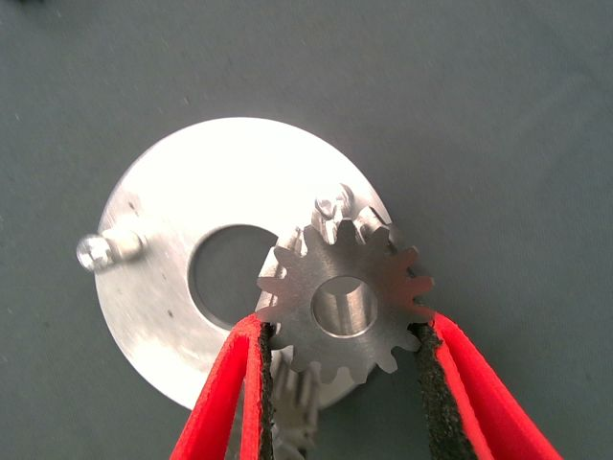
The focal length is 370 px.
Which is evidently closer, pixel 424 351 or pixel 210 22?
pixel 424 351

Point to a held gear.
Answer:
(342,305)

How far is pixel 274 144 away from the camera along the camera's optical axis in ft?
0.514

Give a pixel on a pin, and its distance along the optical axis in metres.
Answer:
(331, 207), 0.134 metres

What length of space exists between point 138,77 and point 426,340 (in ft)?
0.534

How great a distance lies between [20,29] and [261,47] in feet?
0.366

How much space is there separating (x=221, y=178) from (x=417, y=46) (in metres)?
0.101

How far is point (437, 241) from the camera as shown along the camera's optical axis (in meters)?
0.165

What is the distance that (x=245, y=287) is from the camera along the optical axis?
172mm

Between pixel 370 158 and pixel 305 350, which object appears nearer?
pixel 305 350

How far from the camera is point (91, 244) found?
14.1 centimetres

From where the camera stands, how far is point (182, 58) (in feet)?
0.533

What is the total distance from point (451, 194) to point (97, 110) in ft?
0.540

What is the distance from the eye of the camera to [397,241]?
83mm

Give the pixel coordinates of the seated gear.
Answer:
(299, 411)

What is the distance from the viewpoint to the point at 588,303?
0.539 feet

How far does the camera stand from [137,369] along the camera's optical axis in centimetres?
17.8

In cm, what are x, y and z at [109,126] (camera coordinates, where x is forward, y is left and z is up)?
(16.8, 9.2, 5.1)

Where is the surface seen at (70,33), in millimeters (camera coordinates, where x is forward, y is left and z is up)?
(165, 108, 92)

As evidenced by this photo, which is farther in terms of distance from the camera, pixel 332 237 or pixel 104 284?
pixel 104 284
